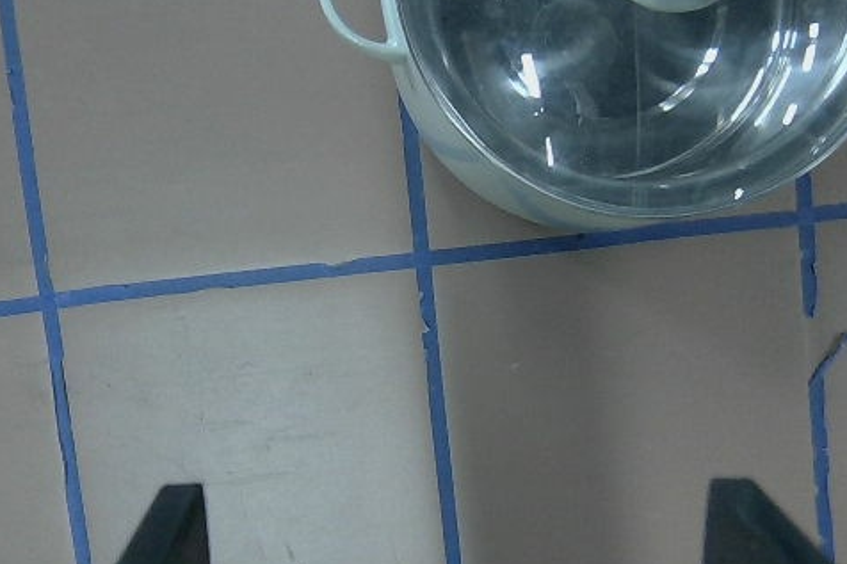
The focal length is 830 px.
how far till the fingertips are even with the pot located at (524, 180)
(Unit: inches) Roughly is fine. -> approximately 9 inches
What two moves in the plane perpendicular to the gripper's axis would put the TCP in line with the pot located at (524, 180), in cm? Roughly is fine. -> right: 4 centimeters; up: 5 centimeters
